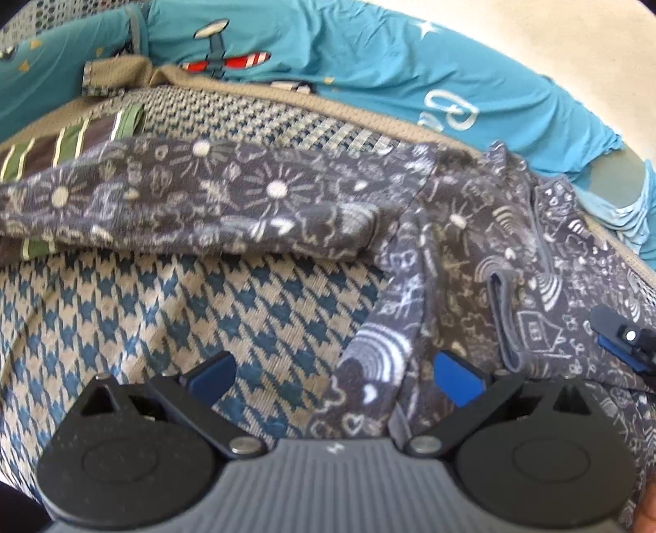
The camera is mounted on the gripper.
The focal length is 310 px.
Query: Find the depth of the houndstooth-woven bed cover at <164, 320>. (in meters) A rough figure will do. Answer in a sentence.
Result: Looking through the camera, the houndstooth-woven bed cover at <164, 320> is about 0.16 m away.
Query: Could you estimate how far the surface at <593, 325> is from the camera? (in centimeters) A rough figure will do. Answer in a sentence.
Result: Seen from the camera, the surface at <593, 325> lies at a depth of 21 cm.
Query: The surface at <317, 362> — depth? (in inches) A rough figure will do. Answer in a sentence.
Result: The distance between the lens and the surface at <317, 362> is 7 in.
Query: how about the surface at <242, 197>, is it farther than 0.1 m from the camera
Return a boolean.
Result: True
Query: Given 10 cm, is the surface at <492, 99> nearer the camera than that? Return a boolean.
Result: False
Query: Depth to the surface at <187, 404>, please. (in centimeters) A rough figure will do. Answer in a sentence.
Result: Seen from the camera, the surface at <187, 404> lies at a depth of 7 cm.
